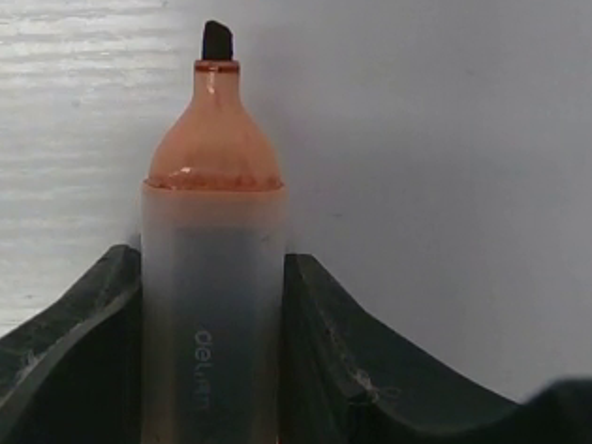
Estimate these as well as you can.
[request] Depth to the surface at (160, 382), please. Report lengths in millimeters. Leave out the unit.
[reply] 117
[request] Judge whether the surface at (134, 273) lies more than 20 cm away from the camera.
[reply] Nope
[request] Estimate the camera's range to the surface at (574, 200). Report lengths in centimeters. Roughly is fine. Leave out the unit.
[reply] 16
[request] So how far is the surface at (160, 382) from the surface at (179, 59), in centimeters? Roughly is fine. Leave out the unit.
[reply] 6
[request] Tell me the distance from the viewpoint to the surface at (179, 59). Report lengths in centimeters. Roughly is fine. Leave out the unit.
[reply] 14
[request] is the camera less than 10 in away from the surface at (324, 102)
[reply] Yep
